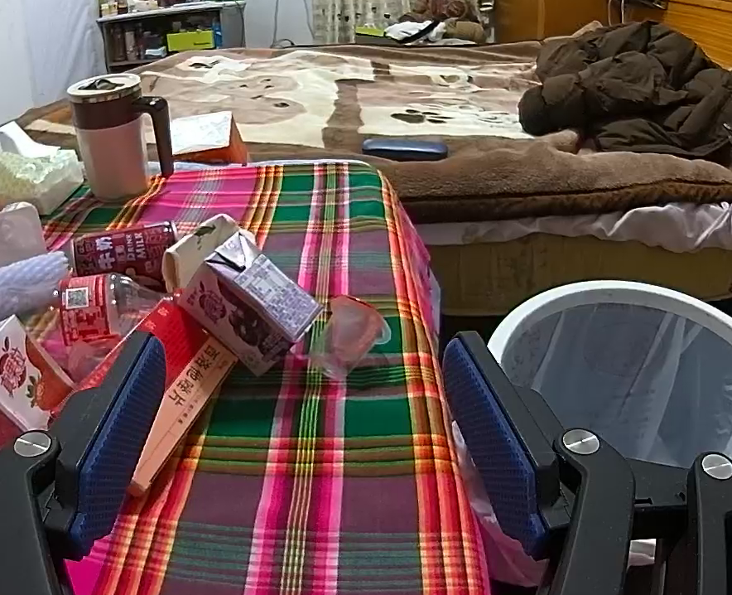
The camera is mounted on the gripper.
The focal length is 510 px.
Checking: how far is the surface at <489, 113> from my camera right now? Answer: 44.0 inches.
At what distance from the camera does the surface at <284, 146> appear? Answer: 33.3 inches.
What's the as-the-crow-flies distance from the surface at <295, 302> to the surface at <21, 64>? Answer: 81.7 inches.
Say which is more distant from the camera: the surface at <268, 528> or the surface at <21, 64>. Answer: The surface at <21, 64>.
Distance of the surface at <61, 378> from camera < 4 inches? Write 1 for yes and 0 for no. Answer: 0
